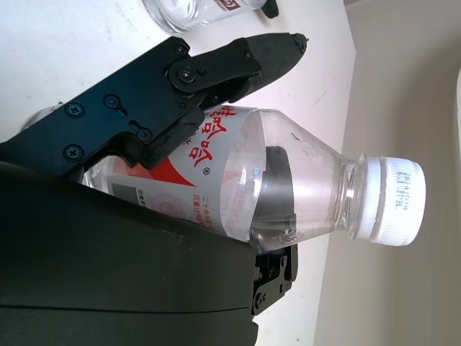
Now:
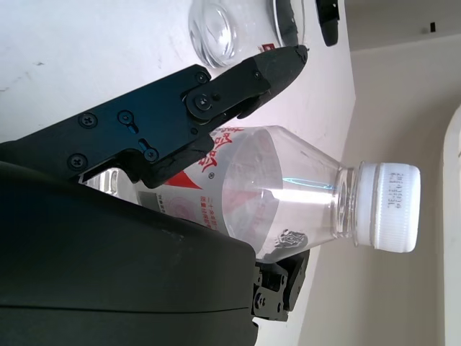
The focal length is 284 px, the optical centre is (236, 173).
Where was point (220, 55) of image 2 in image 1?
[182, 18]
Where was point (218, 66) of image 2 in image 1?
[183, 31]
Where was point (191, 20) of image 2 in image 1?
out of view
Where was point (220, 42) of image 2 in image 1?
[180, 4]
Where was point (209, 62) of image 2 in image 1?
[173, 29]
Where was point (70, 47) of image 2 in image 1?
out of view
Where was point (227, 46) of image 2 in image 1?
[189, 7]
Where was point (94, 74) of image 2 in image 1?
[28, 54]
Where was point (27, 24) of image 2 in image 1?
out of view
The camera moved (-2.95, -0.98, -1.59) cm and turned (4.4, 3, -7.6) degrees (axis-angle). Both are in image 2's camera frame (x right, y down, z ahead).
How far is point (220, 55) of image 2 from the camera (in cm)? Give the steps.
In image 1: (182, 18)
Lens distortion: small
With the camera's turn undone = (182, 18) rotated by (-4.4, -3, 7.6) degrees = (188, 37)
Parallax in x = 188 - 220 = -32 px
Pixels from centre = 188 - 236 = -48 px
Depth = (focal length · move right - pixels from centre · move ahead) / parallax = (284 · (-2.95) - (-48) · (-1.59)) / (-32) = (-837.8 - 76.32) / (-32) = -914.12 / (-32) = 28.6 cm
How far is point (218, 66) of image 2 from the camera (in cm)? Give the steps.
In image 1: (183, 31)
Lens distortion: small
With the camera's turn undone = (183, 31) rotated by (-4.4, -3, 7.6) degrees = (187, 50)
Parallax in x = 187 - 218 = -31 px
Pixels from centre = 187 - 236 = -49 px
Depth = (focal length · move right - pixels from centre · move ahead) / parallax = (284 · (-2.95) - (-49) · (-1.59)) / (-31) = (-837.8 - 77.91) / (-31) = -915.71 / (-31) = 29.5 cm
